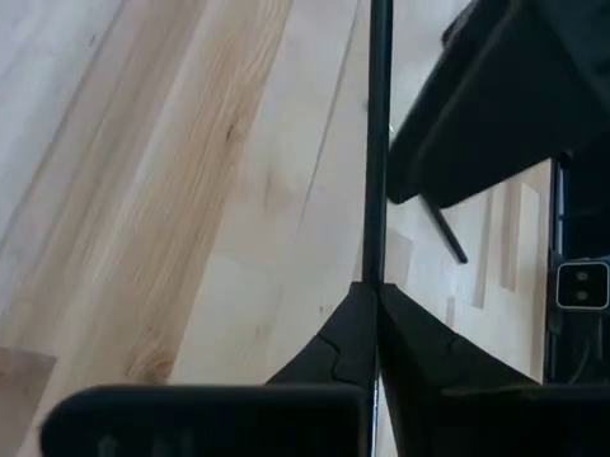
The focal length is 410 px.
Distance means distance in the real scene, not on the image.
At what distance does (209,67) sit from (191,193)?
0.07 metres

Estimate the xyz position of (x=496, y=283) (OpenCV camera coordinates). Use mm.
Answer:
(159, 46, 330)

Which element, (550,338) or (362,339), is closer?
(362,339)

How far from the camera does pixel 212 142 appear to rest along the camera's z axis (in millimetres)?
212

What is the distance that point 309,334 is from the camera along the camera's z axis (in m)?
0.23

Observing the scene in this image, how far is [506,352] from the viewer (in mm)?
323

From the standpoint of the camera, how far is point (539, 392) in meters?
0.03

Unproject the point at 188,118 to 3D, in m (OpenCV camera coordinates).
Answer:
(-0.056, -0.054, 0.207)

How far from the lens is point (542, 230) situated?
15.13 inches

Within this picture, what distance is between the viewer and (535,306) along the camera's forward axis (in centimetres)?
35.8

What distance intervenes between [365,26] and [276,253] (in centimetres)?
17.8

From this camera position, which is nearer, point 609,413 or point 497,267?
point 609,413

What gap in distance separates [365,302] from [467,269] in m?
0.25

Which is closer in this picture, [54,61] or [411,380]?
[411,380]

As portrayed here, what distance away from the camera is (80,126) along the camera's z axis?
0.18 meters

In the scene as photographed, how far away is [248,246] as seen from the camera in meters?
0.21

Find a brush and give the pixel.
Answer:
(376,140)

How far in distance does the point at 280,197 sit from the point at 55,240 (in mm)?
106
